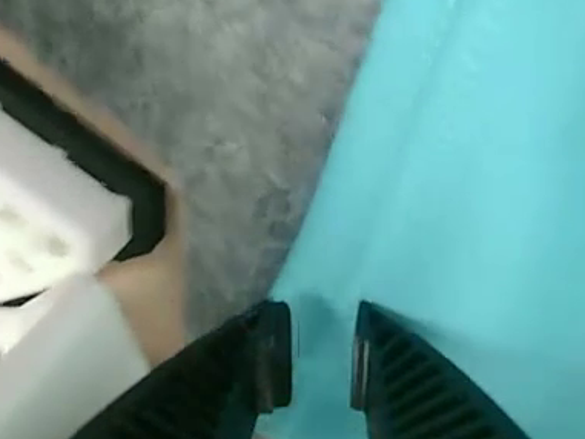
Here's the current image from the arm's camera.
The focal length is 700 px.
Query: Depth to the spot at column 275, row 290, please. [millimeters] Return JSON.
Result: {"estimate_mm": 148}
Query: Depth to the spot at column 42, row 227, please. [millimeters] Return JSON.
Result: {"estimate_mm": 140}
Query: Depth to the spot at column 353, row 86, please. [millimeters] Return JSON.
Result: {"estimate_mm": 130}
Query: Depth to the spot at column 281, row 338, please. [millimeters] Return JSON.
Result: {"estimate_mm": 125}
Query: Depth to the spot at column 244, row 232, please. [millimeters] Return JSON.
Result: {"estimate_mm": 153}
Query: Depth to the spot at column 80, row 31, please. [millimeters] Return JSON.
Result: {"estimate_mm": 135}
